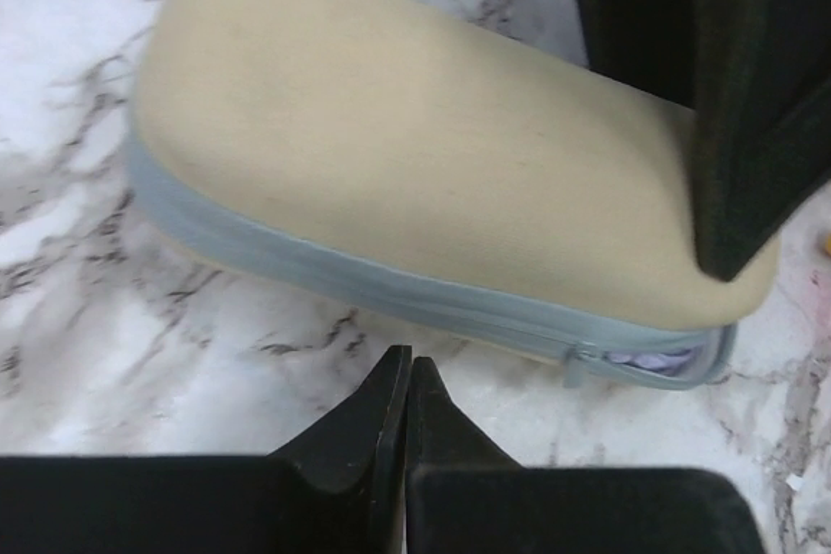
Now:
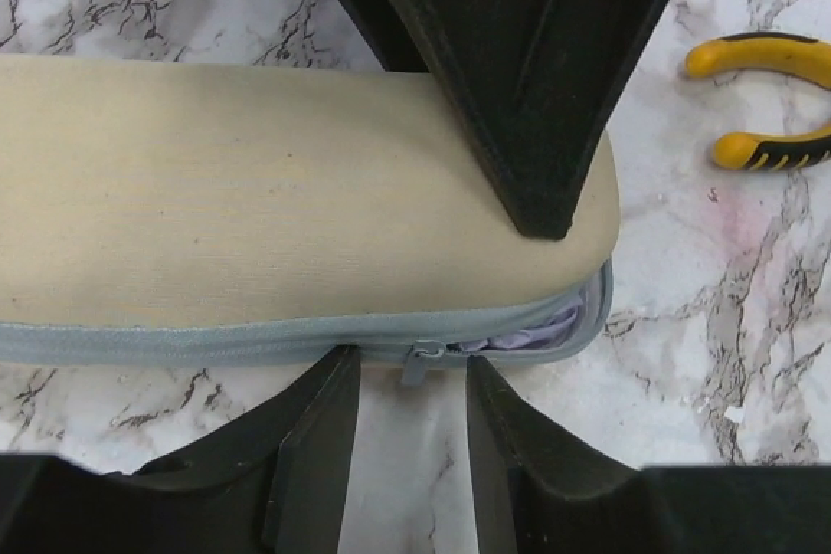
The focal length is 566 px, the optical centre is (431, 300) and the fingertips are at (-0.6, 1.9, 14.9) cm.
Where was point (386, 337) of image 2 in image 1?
[559, 331]
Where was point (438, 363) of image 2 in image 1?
[590, 367]
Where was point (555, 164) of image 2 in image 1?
[758, 213]
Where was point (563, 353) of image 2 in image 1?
[684, 385]
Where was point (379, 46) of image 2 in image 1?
[601, 51]
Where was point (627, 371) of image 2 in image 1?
[715, 419]
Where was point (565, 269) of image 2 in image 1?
[723, 310]
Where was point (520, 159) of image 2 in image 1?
[737, 199]
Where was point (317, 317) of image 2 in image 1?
[515, 295]
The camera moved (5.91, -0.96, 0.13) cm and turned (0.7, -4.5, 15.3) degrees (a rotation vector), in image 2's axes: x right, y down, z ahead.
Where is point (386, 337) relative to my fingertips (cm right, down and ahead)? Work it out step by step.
In image 1: (559, 331)
Lens distortion: small
With the camera's turn undone = (559, 331) rotated by (-0.7, 4.5, -15.3) degrees = (611, 297)
Shift in x = 611 - 386 = 225 px
Pixels from centre = 611 - 431 = 180 px
Depth = (focal length · move right - pixels from centre · move ahead) / shift = (566 · 5.91 - 180 · 0.13) / 225 = (3345.06 - 23.4) / 225 = 3321.66 / 225 = 14.8 cm
Right of the camera = (x - centre x) · depth / focal length = (386 - 431) · 14.8 / 566 = -1.2 cm
Down from the camera = (y - centre y) · depth / focal length = (337 - 300) · 14.8 / 566 = 1.0 cm
From the fingertips = (right, down, depth) - fingertips = (-1.2, 1.0, 14.8) - (-0.6, 1.9, 14.9) = (-0.6, -0.9, -0.1) cm
Is that point where the fingertips would close? maybe
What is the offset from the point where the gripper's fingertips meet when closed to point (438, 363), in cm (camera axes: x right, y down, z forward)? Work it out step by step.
In image 1: (590, 367)
Lens distortion: small
With the camera's turn undone = (590, 367) rotated by (-0.7, 4.5, -15.3) degrees = (652, 324)
Shift in x = 652 - 438 = 214 px
Pixels from centre = 652 - 431 = 221 px
Depth = (focal length · move right - pixels from centre · move ahead) / shift = (566 · 5.91 - 221 · 0.13) / 214 = (3345.06 - 28.73) / 214 = 3316.33 / 214 = 15.5 cm
Right of the camera = (x - centre x) · depth / focal length = (438 - 431) · 15.5 / 566 = 0.2 cm
Down from the camera = (y - centre y) · depth / focal length = (363 - 300) · 15.5 / 566 = 1.7 cm
From the fingertips = (right, down, depth) - fingertips = (0.2, 1.7, 15.5) - (-0.6, 1.9, 14.9) = (0.8, -0.2, 0.6) cm
Is that point where the fingertips would close? yes
